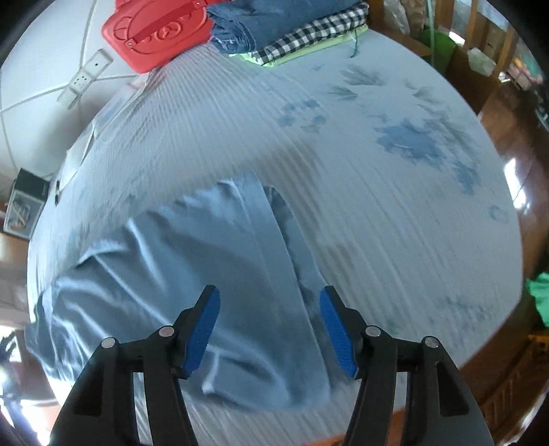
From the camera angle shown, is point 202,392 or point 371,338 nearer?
point 371,338

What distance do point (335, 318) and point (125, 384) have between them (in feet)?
0.319

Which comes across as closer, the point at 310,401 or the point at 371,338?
the point at 371,338

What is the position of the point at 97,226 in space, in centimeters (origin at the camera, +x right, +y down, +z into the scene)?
(-29.1, -1.1, 26.5)

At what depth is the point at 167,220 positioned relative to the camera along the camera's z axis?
210 millimetres

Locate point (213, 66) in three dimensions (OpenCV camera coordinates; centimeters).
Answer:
(-10.6, -30.5, 28.6)

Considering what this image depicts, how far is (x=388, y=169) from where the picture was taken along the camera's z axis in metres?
0.172

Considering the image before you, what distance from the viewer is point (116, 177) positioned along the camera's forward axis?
273 millimetres

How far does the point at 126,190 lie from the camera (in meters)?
0.256

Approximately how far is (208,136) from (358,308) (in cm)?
24.9

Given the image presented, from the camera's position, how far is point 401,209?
0.531 ft

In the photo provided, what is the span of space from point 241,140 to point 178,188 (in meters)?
0.092

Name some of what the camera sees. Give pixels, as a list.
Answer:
- red case (154, 34)

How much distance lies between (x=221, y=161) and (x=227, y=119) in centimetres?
6.6

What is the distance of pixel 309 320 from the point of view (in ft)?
0.519

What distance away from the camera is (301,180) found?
7.54 inches

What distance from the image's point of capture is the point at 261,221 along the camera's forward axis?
0.186 meters
